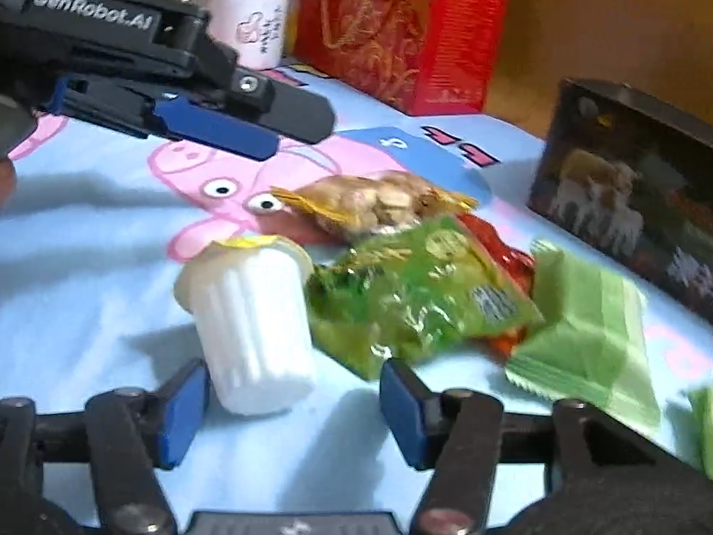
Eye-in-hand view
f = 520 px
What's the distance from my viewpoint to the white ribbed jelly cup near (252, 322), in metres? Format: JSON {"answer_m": 0.130}
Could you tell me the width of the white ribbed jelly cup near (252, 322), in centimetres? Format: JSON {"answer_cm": 3.0}
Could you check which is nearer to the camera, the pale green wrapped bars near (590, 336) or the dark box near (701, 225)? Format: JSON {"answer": "pale green wrapped bars"}
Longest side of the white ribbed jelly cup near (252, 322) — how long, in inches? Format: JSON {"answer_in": 2.0}
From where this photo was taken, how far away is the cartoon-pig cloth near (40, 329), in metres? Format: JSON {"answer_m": 0.177}
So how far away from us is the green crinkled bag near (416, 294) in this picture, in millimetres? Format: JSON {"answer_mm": 189}
